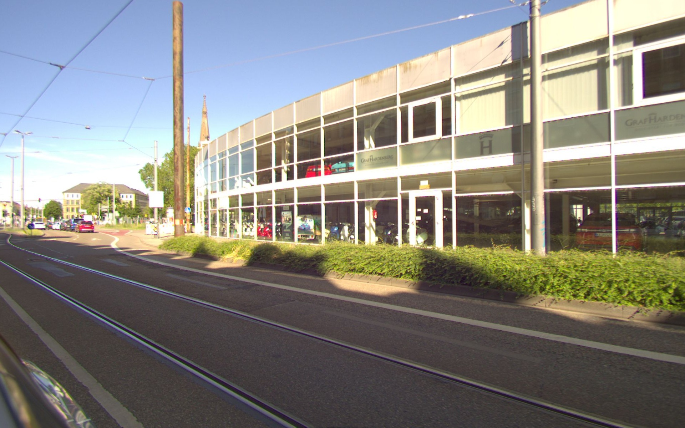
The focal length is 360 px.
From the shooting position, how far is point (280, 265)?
1043 cm

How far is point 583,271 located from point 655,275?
87 centimetres

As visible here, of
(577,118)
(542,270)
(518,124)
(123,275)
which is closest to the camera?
(542,270)

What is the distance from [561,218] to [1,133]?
73.8 ft

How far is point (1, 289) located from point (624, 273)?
11.6 m

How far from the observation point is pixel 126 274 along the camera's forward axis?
30.2 feet

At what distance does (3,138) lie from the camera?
16.6 metres

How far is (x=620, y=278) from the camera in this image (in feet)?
17.9

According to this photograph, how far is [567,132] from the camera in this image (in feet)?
32.7

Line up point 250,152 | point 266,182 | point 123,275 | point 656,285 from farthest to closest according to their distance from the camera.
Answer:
point 250,152
point 266,182
point 123,275
point 656,285

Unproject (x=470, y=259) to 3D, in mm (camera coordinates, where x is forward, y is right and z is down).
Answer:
(7028, 2625, 896)

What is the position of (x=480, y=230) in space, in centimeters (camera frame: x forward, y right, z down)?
(2575, 1034, 128)

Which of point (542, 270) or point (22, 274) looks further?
point (22, 274)

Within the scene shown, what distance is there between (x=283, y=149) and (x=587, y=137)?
701 inches

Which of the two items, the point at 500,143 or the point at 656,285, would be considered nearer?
the point at 656,285

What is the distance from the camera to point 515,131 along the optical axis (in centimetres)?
1085

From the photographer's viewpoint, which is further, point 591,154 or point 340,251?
point 591,154

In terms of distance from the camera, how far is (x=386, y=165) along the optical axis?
13.9 m

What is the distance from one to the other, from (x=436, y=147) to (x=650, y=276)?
8108 millimetres

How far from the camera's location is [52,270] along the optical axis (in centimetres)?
1037

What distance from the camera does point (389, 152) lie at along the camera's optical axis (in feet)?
45.9

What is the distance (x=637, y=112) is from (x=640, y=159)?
4.95 ft

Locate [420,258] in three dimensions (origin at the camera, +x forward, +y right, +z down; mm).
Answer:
(7723, 1800, 953)
